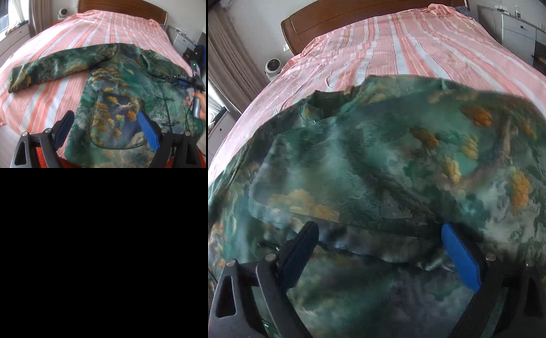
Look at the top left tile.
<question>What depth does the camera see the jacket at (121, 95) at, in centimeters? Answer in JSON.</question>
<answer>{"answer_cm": 25.9}</answer>
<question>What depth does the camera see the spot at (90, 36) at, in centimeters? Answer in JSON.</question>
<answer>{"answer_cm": 62.3}</answer>
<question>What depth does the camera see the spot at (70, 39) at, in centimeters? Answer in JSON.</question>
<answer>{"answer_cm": 52.9}</answer>
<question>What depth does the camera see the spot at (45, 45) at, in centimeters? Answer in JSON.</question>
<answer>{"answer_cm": 44.3}</answer>
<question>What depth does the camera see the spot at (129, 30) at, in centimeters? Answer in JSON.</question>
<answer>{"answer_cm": 102.3}</answer>
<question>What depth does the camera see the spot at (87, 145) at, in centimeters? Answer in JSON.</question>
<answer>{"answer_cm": 16.4}</answer>
